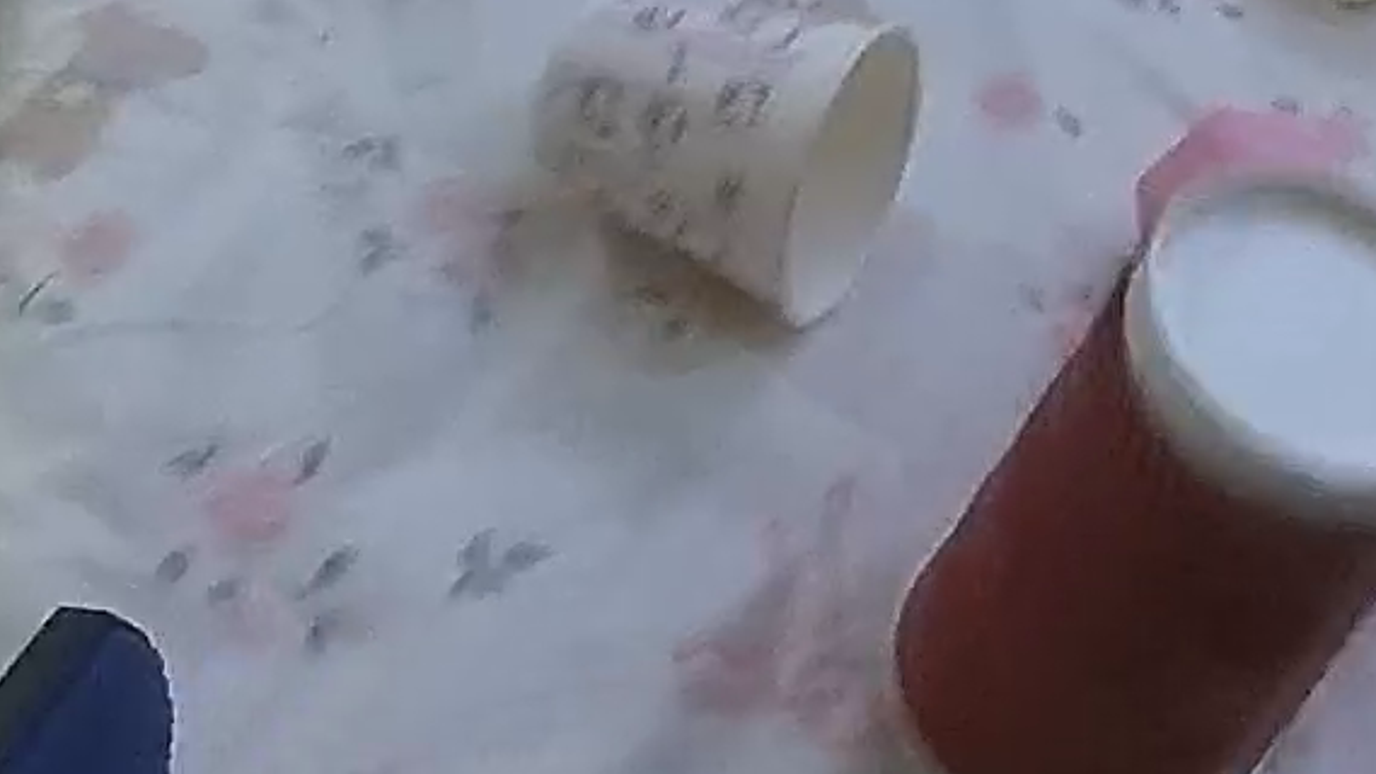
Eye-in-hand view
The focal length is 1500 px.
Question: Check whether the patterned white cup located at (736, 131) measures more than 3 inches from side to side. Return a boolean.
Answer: False

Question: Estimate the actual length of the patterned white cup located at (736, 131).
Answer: I'd put the patterned white cup located at (736, 131) at 3.5 inches.

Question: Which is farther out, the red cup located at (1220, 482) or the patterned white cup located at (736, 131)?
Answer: The patterned white cup is further away.

